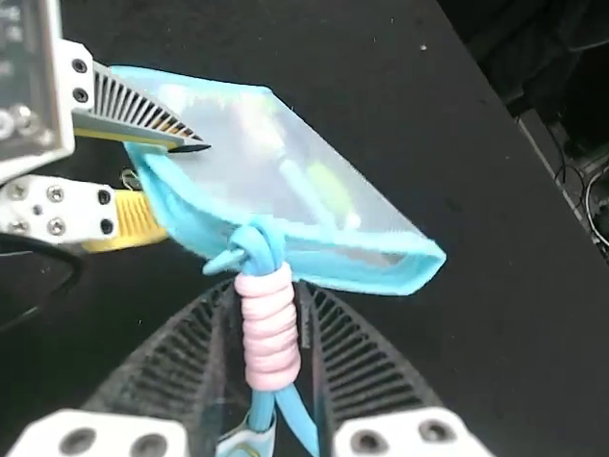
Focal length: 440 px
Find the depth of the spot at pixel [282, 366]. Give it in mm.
Close to 125 millimetres.
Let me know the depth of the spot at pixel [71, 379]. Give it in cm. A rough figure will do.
About 26 centimetres from the camera.
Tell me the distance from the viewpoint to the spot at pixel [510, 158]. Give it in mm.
I'd estimate 427 millimetres.
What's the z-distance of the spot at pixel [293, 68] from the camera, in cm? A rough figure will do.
I'd estimate 37 centimetres.
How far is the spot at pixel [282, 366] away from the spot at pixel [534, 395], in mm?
About 326 millimetres, straight-line.
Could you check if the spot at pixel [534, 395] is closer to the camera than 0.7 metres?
Yes
